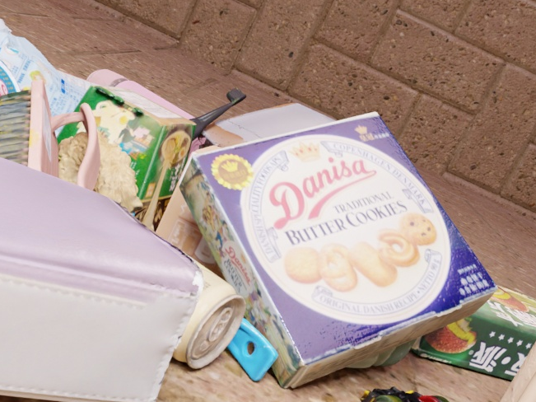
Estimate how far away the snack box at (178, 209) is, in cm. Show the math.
Opposite edges: (214, 145), (217, 274)
Physical size parallel to the image plane ≈ 11.4 cm
Size in the image = √((217 - 214)² + (274 - 145)²) = 129 px
Focal length ≈ 760 px
Distance = focal length × physical size / size in the image = 760 × 11.4 / 129 = 67.2 cm
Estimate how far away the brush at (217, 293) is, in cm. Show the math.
Opposite edges: (98, 134), (258, 381)
Physical size parallel to the image plane ≈ 21.9 cm
Size in the image = √((258 - 98)² + (381 - 134)²) = 294 px
Distance = focal length × physical size / size in the image = 760 × 21.9 / 294 = 56.6 cm
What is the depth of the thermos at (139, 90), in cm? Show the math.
Opposite edges: (97, 69), (204, 141)
Physical size parallel to the image plane ≈ 17.3 cm
Size in the image = √((204 - 97)² + (141 - 69)²) = 129 px
Distance = focal length × physical size / size in the image = 760 × 17.3 / 129 = 101.9 cm
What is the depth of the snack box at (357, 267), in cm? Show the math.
Opposite edges: (278, 134), (397, 362)
Physical size parallel to the image plane ≈ 19.5 cm
Size in the image = √((397 - 278)² + (362 - 134)²) = 257 px
Distance = focal length × physical size / size in the image = 760 × 19.5 / 257 = 57.7 cm
